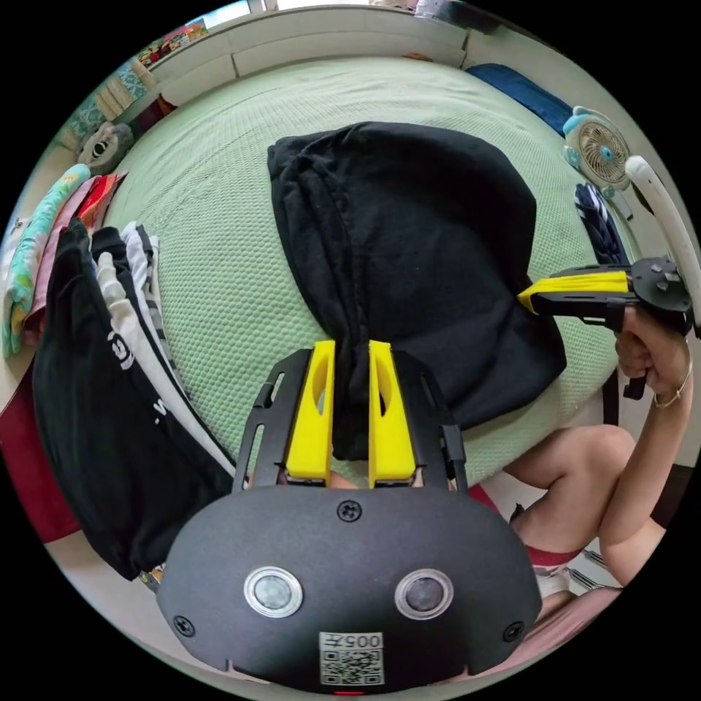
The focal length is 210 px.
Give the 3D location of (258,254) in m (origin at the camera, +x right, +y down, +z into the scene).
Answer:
(-0.126, -0.132, 0.233)

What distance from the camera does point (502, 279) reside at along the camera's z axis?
247mm

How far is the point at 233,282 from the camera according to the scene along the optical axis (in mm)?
230

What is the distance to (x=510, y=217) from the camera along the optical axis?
0.187m

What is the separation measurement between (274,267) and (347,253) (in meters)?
0.094

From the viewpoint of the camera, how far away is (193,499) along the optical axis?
145 mm

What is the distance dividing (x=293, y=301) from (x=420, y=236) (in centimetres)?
18.6

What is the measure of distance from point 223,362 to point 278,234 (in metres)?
0.182

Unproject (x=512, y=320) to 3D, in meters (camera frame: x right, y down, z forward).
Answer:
(0.232, -0.051, 0.248)

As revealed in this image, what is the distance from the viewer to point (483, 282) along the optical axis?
24.5 cm

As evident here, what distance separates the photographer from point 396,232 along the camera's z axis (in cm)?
23.7

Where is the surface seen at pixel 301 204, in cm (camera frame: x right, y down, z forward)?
(-6.9, -19.2, 21.7)

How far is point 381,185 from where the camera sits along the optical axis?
0.225m

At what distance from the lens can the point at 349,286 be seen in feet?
0.756

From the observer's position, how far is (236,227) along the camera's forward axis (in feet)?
0.770

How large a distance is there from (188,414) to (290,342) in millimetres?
152

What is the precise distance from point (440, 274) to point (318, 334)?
0.174m

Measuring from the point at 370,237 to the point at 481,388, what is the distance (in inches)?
9.49
